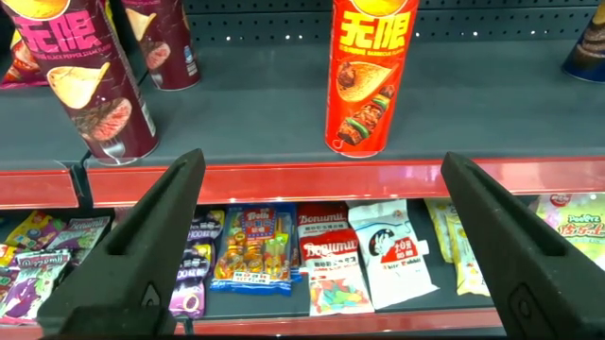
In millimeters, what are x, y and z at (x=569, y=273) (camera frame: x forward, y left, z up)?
(72, -63, -23)

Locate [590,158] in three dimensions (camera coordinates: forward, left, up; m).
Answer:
(0.307, -0.288, 0.015)

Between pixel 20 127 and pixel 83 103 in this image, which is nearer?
pixel 83 103

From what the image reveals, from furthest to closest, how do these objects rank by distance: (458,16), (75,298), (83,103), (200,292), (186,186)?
1. (200,292)
2. (458,16)
3. (83,103)
4. (186,186)
5. (75,298)

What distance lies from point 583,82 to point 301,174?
424 millimetres

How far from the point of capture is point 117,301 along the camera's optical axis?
6.3cm

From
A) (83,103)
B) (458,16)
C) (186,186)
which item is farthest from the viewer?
(458,16)

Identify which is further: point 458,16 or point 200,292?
point 200,292

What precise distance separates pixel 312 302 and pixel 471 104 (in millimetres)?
443

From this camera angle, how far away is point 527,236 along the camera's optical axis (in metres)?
0.084

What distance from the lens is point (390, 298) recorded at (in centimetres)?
60.6

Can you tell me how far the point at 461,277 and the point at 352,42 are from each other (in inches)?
22.85

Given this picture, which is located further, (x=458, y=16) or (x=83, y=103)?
(x=458, y=16)

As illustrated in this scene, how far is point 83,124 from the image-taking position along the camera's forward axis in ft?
0.898

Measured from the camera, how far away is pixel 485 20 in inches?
19.83

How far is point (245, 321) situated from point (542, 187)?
0.517 meters

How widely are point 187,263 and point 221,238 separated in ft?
0.279

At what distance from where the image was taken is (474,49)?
1.645 ft

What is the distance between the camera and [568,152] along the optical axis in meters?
0.312

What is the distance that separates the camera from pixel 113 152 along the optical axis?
0.292m

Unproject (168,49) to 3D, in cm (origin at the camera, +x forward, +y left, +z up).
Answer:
(37.3, 16.2, 15.1)

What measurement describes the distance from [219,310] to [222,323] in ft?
0.080

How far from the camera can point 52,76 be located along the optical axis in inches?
9.54
